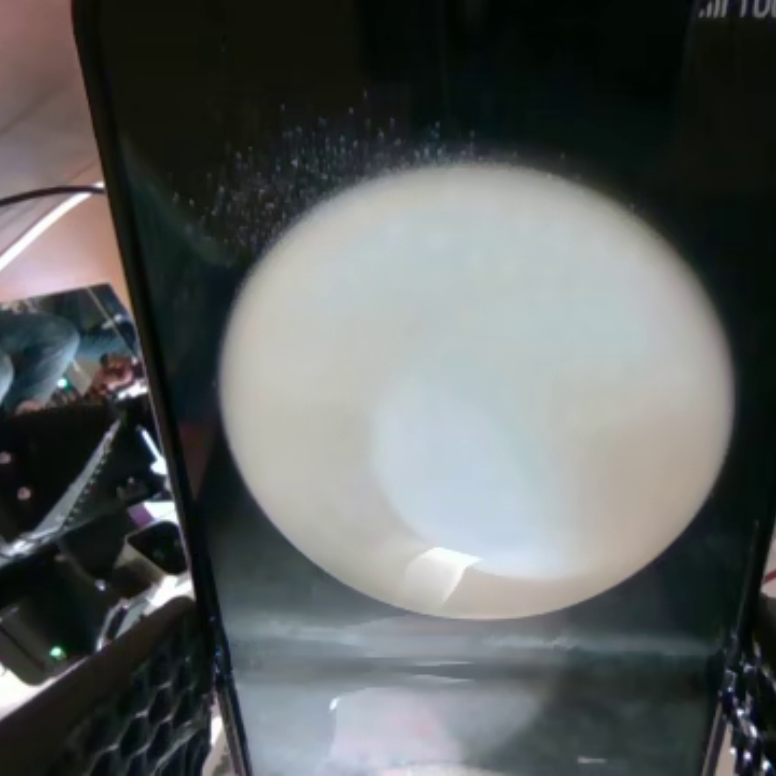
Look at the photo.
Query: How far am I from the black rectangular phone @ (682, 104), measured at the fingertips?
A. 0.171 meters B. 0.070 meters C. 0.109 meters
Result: B
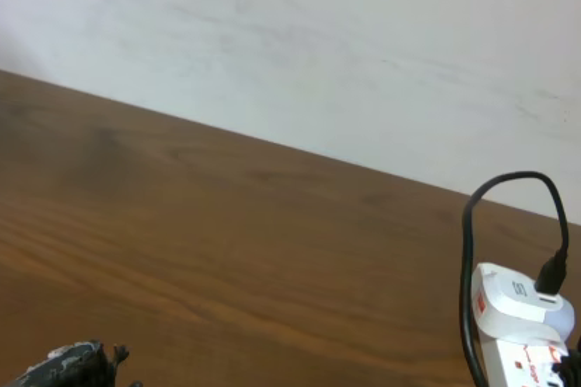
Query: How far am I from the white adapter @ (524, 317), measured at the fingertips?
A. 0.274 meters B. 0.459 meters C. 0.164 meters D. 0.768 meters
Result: A
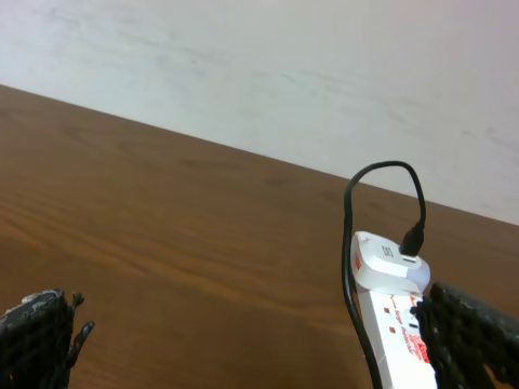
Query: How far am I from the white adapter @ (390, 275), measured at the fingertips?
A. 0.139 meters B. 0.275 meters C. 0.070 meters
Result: B
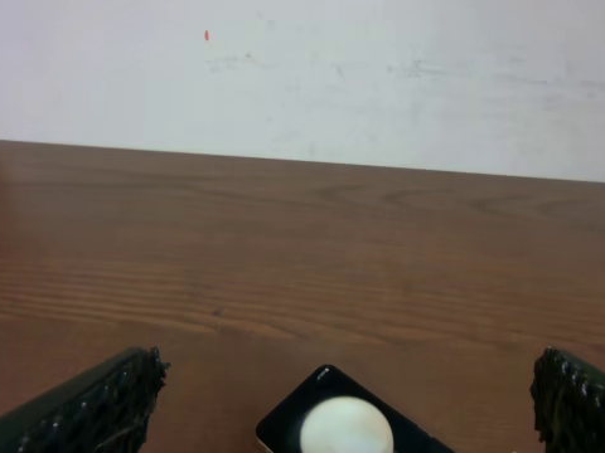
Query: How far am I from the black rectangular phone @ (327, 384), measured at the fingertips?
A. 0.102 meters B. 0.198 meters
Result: B
